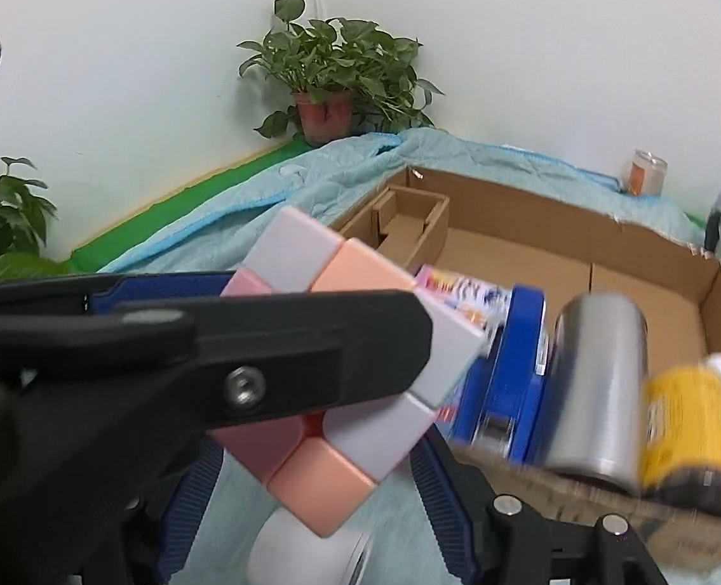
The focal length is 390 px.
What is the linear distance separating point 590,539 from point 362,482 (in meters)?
0.061

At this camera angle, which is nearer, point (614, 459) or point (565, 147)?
point (614, 459)

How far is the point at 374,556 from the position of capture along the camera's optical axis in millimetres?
228

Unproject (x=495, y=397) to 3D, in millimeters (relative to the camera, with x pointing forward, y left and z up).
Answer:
(215, -81, -60)

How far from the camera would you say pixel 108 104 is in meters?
0.569

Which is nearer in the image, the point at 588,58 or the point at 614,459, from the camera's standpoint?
the point at 614,459

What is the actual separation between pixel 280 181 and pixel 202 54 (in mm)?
428

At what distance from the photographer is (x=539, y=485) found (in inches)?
6.78

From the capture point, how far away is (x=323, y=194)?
1.882 ft

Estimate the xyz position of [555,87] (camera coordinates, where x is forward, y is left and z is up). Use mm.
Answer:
(756, -477, 491)

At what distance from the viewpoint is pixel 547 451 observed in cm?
18.3

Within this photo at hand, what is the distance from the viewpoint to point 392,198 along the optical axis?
1.455ft

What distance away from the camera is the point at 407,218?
450 mm

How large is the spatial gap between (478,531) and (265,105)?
1.022 meters

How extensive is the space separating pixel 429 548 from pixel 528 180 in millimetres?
743

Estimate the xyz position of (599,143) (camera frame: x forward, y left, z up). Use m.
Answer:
(0.767, -0.587, 0.366)

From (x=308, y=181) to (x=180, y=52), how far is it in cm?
44.2

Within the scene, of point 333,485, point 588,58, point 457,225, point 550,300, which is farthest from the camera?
point 588,58

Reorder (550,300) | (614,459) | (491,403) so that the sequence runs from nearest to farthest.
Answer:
(614,459) → (491,403) → (550,300)

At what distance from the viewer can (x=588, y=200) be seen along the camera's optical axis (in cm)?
69.0

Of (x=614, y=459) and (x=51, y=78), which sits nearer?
(x=614, y=459)

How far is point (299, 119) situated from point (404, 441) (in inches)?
41.08

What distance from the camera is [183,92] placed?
69.9 cm
